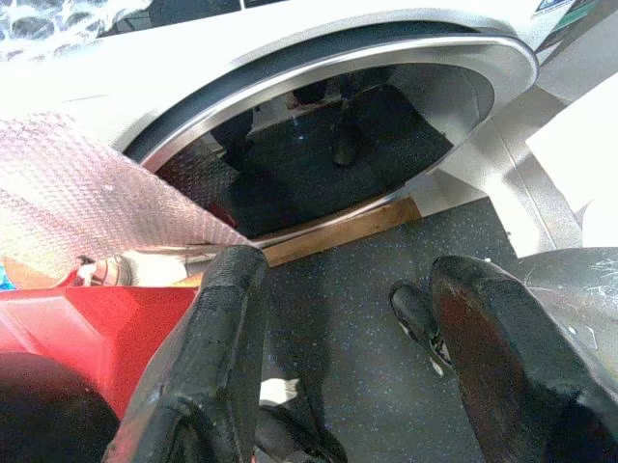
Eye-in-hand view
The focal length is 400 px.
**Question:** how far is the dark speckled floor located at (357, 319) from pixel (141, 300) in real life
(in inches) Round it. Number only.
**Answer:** 19

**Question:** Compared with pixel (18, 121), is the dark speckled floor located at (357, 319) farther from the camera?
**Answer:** yes

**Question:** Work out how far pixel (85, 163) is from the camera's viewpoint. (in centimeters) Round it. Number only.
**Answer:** 27

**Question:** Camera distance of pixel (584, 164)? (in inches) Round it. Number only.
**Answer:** 17

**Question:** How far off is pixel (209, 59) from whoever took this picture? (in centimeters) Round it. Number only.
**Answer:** 23

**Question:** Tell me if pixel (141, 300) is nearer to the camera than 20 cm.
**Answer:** no

